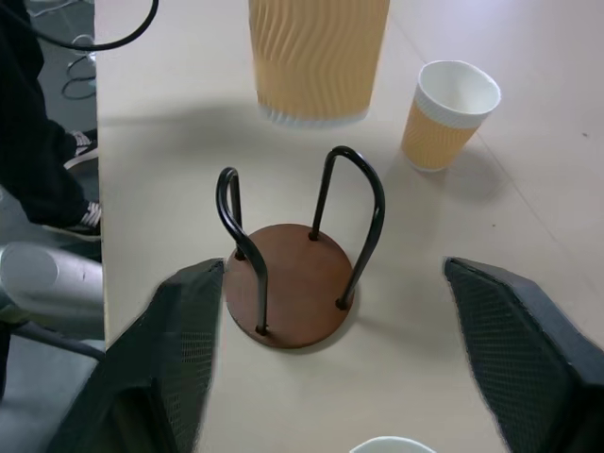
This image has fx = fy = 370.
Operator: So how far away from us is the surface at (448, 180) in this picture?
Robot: 37.3cm
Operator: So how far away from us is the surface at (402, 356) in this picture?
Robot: 27.7cm
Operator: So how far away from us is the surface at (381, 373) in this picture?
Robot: 27.0cm
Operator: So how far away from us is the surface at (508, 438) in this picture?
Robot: 7.3cm
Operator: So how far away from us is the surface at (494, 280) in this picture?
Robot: 8.1cm
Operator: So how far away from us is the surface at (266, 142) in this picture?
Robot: 38.2cm
